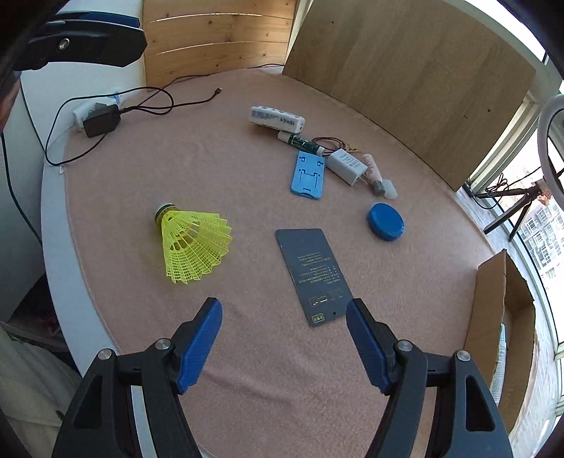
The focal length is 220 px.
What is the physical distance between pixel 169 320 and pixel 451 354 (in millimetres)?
310

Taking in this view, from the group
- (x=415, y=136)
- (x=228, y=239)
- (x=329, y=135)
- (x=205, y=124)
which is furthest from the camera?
(x=415, y=136)

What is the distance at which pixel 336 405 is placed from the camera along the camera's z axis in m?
0.14

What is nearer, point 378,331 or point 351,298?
point 378,331

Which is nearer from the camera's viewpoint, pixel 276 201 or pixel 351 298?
pixel 351 298

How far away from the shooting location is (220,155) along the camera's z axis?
25.9 centimetres

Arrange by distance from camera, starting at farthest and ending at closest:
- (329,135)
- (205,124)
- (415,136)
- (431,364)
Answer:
1. (415,136)
2. (329,135)
3. (205,124)
4. (431,364)

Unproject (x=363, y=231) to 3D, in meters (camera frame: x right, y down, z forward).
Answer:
(0.093, -0.015, 0.240)

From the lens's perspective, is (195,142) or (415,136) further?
(415,136)

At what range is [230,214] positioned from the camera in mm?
218

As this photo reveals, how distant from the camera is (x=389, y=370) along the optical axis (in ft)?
0.20

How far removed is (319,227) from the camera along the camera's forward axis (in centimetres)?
23.0

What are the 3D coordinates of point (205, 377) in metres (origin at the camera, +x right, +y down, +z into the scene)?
(-0.061, 0.105, 0.140)

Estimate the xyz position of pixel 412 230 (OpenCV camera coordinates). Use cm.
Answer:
(17.6, -1.9, 26.0)

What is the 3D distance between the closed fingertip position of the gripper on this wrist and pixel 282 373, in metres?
0.07

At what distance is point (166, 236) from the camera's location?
155 millimetres

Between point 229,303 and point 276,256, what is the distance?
0.06 m

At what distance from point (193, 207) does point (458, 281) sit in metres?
0.36

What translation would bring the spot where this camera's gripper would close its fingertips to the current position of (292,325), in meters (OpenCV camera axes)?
(0.007, 0.032, 0.046)

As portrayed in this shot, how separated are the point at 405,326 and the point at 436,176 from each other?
13.80 inches

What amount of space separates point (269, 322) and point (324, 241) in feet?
0.33

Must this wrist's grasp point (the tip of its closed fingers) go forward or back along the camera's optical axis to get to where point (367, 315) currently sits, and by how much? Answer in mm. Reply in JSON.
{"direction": "back", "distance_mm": 38}

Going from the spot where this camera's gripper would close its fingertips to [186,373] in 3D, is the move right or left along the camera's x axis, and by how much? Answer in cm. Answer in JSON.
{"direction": "left", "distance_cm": 3.6}

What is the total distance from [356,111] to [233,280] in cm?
47.7

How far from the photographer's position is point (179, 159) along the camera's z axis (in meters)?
0.24

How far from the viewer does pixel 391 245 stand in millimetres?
240

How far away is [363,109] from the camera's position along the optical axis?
1.357 feet
